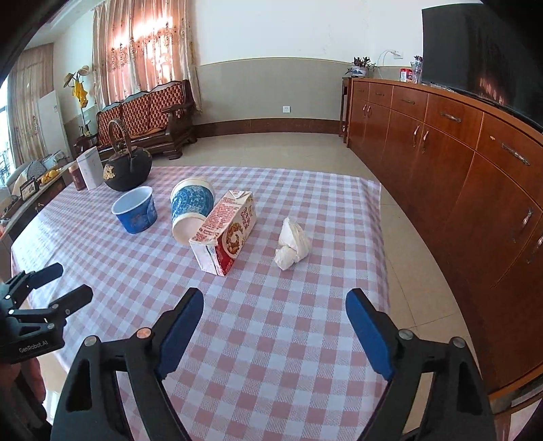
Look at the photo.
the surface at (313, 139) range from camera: 2.1 m
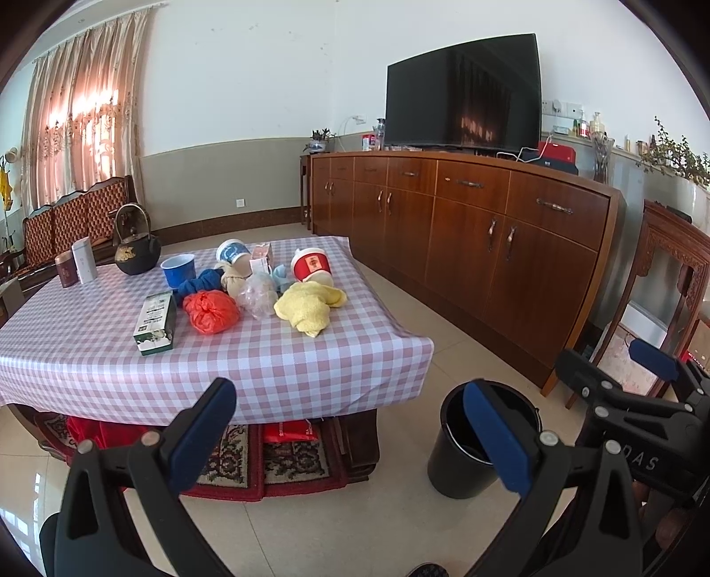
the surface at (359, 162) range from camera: 1.6 m
